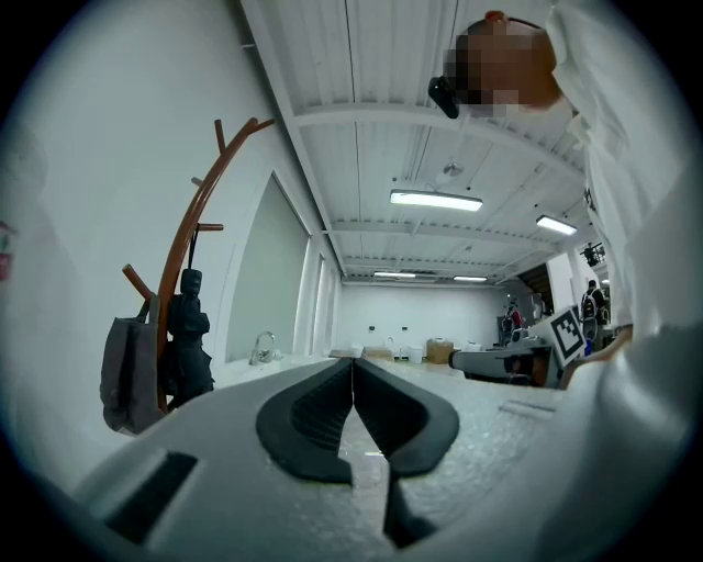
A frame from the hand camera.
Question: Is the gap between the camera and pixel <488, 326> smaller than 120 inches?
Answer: No.

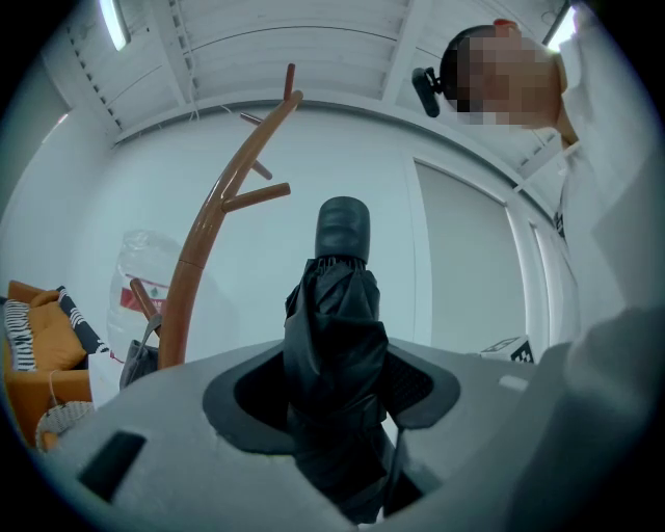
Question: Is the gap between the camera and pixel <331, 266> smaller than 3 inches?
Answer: No.

